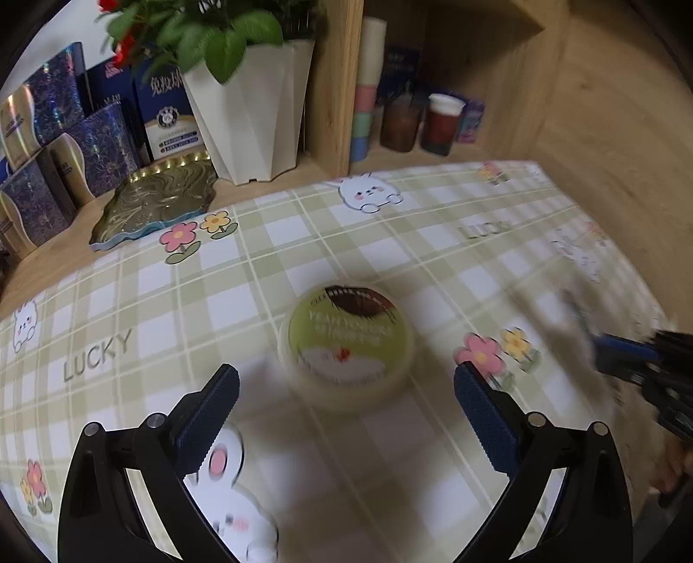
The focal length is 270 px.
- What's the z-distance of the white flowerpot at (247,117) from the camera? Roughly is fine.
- roughly 0.24 metres
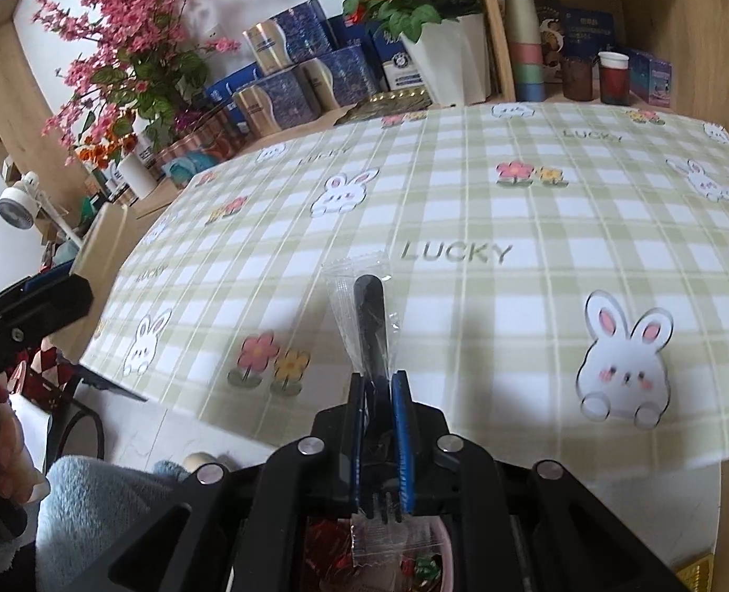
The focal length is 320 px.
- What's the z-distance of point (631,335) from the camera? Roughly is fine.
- roughly 0.16 metres
